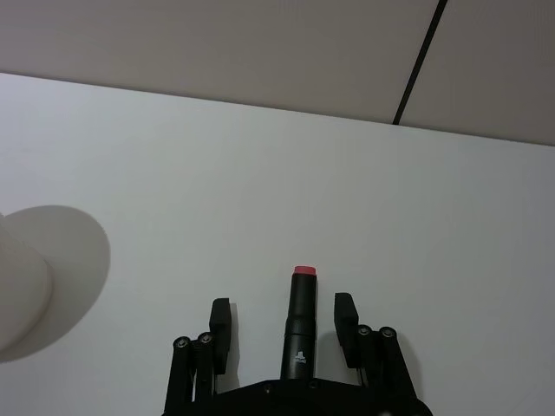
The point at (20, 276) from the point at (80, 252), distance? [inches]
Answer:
~1.7 in
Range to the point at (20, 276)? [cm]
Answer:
~16.9 cm
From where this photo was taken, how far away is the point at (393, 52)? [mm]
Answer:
~217 mm
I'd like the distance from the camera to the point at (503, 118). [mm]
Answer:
~245 mm
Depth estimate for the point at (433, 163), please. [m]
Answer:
~0.240 m
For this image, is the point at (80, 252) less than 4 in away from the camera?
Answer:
Nope
